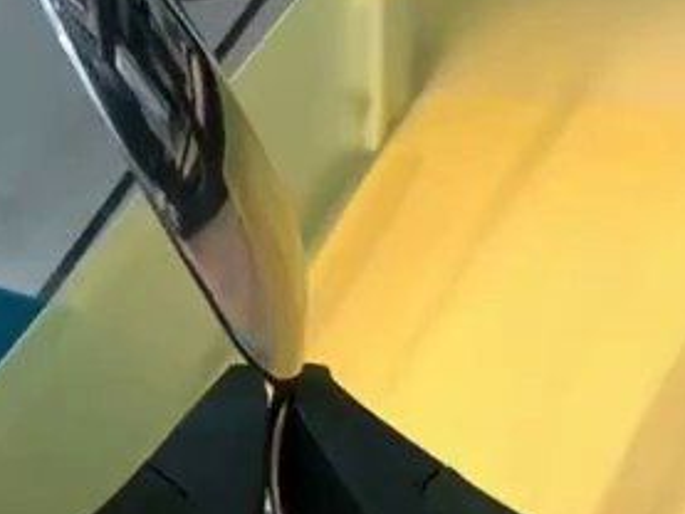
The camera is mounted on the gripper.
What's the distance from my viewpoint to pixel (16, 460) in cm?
~23.2cm
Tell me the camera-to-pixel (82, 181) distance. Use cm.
~215.6cm
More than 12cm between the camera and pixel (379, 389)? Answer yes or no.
yes
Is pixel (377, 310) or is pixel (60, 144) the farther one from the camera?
pixel (60, 144)
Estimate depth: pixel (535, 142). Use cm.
~27.7cm
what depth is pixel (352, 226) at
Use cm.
~29.3cm
